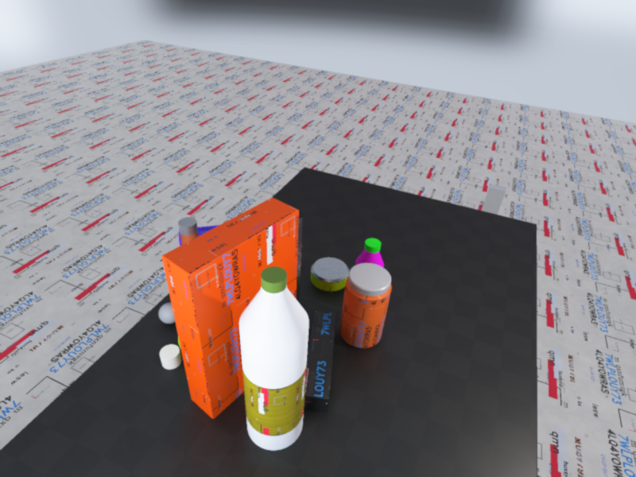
Q: Estimate the distance from the camera to the ball at <166, 313>. (in inches)
A: ~31.3 inches
Q: Estimate the distance from the camera to the box at <319, 361>. (in inches)
A: ~28.4 inches
Q: Estimate the distance from the camera to the surface at <12, 314>. (in inches)
A: ~67.6 inches
Q: Estimate the distance from the camera to the surface at <319, 362>. (in inches)
A: ~28.3 inches
Q: Estimate the distance from the camera to the can at <329, 274>. (in inches)
A: ~35.9 inches
Q: Estimate the distance from the camera to the bottle at <274, 362>. (in inches)
A: ~20.0 inches
